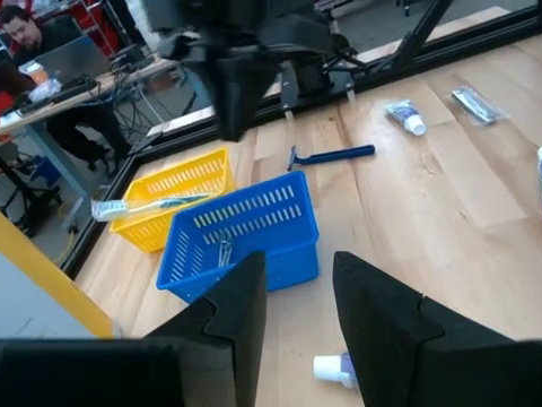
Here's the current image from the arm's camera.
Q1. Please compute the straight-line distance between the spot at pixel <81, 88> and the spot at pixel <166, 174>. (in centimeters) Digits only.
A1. 190.4

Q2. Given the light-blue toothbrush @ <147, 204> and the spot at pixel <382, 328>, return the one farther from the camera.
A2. light-blue toothbrush @ <147, 204>

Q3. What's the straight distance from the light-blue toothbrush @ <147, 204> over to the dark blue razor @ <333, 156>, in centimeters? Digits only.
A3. 24.6

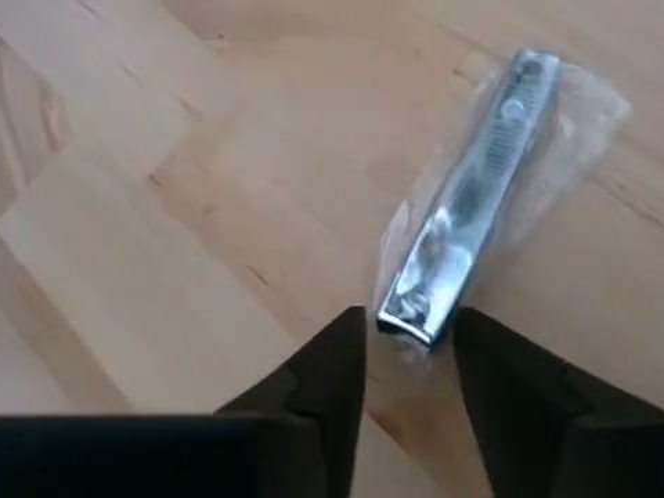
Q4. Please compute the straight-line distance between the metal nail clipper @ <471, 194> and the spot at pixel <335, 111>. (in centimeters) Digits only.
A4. 4.8

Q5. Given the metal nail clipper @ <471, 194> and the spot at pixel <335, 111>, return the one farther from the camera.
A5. spot at pixel <335, 111>

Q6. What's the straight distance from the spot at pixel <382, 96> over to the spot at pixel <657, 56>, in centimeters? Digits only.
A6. 7.2

